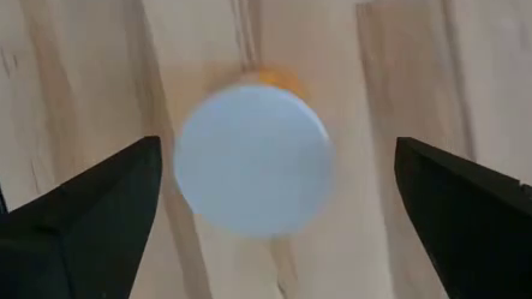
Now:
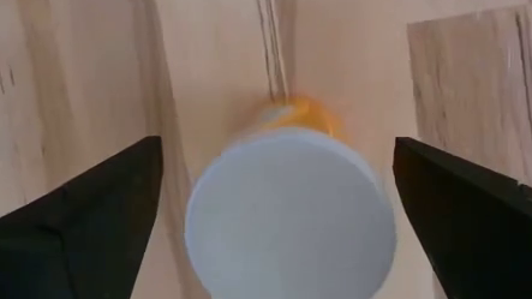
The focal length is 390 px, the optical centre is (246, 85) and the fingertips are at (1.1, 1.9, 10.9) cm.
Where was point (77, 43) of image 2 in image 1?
[74, 31]
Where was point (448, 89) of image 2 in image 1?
[389, 57]
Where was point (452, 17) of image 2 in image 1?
out of view
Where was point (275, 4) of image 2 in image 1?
out of view
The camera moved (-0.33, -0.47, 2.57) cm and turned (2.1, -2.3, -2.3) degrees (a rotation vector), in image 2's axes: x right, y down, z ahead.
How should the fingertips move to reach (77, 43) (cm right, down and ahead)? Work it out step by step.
In image 1: (74, 31)
Lens distortion: small
Without the rotation = (74, 31) rotated by (-2.1, 2.3, 2.3) degrees = (95, 40)
Parallax in x = 95 - 77 = 18 px
Pixels from centre = 95 - 246 = -151 px
Depth = (focal length × move right - pixels from centre × move ahead) / parallax = (390 × (-0.33) - (-151) × 2.57) / 18 = (-128.7 - (-388.07)) / 18 = 259.37 / 18 = 14.4 cm
Right of the camera = (x - centre x) × depth / focal length = (77 - 246) × 14.4 / 390 = -6.2 cm
Down from the camera = (y - centre y) × depth / focal length = (43 - 85) × 14.4 / 390 = -1.6 cm
From the fingertips = (right, down, depth) - fingertips = (-6.2, -1.6, 14.4) - (1.1, 1.9, 10.9) = (-7.3, -3.5, 3.5) cm
Would the fingertips close on that exact spot? no
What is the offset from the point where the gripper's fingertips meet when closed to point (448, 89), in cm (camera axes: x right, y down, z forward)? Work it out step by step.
In image 1: (389, 57)
Lens distortion: small
Without the rotation = (389, 57) rotated by (-2.1, 2.3, 2.3) degrees = (408, 77)
Parallax in x = 408 - 448 = -40 px
Pixels from centre = 408 - 246 = 162 px
Depth = (focal length × move right - pixels from centre × move ahead) / parallax = (390 × (-0.33) - 162 × 2.57) / (-40) = (-128.7 - 416.34) / (-40) = -545.04 / (-40) = 13.6 cm
Right of the camera = (x - centre x) × depth / focal length = (448 - 246) × 13.6 / 390 = 7.0 cm
Down from the camera = (y - centre y) × depth / focal length = (89 - 85) × 13.6 / 390 = 0.1 cm
From the fingertips = (right, down, depth) - fingertips = (7.0, 0.1, 13.6) - (1.1, 1.9, 10.9) = (5.9, -1.8, 2.7) cm
Would the fingertips close on that exact spot? no
